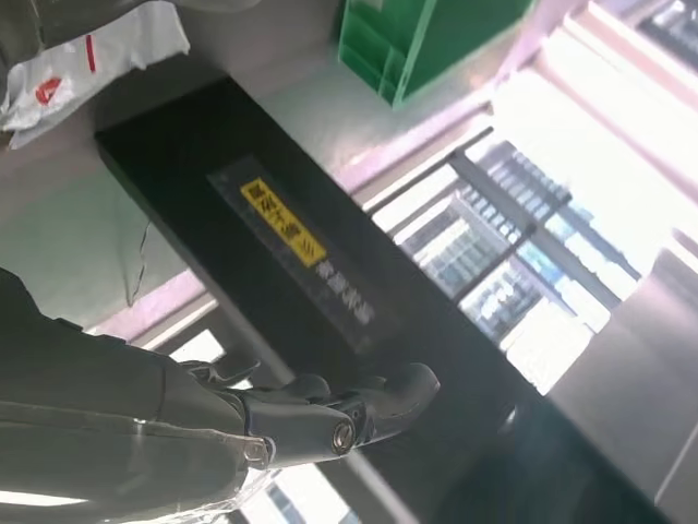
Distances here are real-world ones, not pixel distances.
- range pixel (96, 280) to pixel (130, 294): 10.3 centimeters.
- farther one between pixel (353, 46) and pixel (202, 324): Pixel (202, 324).
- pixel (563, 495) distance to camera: 33.5 centimeters.
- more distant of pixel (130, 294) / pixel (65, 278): Pixel (130, 294).
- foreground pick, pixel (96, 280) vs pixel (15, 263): Pixel (15, 263).
